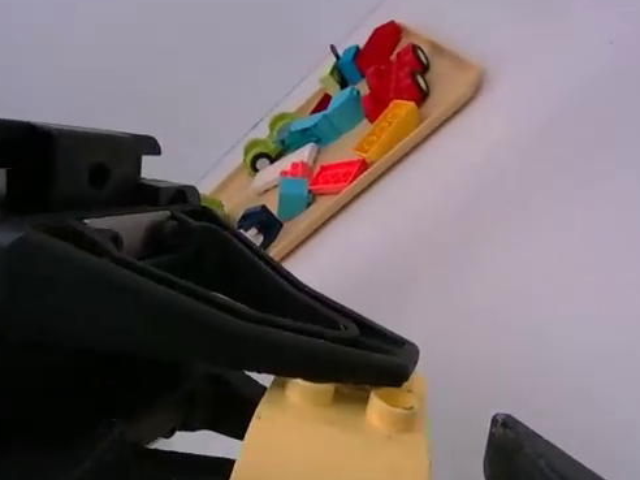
Q1. So how far away from us is the point at <195, 225> in this picture?
A) 5 in
B) 3 in
A1. A) 5 in

Q2. Next: the yellow block at <329, 479> or the point at <553, 299>, which is closer to the camera?
A) the point at <553, 299>
B) the yellow block at <329, 479>
A2. B) the yellow block at <329, 479>

Q3. Depth estimate for the point at <61, 24>, please.
A) 43 in
B) 18 in
C) 28 in
D) 65 in
A3. C) 28 in

Q4. What's the depth to the point at <126, 51>?
A) 29 in
B) 54 in
A4. A) 29 in

Q5. closest to cam between the point at <349, 414> and the point at <567, 65>?
A) the point at <349, 414>
B) the point at <567, 65>
A5. A) the point at <349, 414>

Q6. i need the depth for the point at <537, 426>
A) 6 in
B) 9 in
C) 13 in
A6. B) 9 in

Q7. Give the 3D distance separating the yellow block at <329, 479> and the point at <61, 24>.
A) 32 in
B) 17 in
A7. A) 32 in

